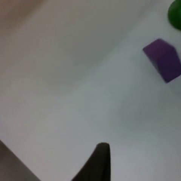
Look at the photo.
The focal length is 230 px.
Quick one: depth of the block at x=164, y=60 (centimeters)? 28.7 cm.
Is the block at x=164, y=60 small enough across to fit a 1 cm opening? no
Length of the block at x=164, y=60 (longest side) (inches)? Best guess, 2.3 in.
